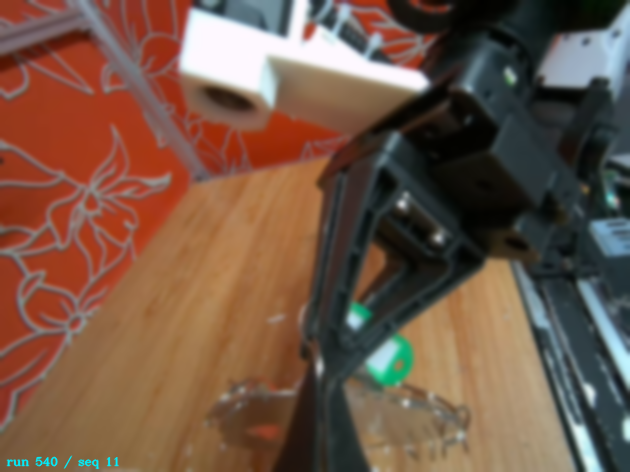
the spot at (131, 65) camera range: 64.4 cm
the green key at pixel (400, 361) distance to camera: 12.4 cm
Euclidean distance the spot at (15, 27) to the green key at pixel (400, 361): 76.9 cm
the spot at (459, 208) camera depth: 10.4 cm
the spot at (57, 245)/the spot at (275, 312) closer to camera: the spot at (275, 312)
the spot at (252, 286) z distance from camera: 43.4 cm
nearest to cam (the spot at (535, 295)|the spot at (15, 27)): the spot at (535, 295)
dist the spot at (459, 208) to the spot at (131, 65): 83.3 cm
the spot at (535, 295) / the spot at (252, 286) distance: 37.2 cm
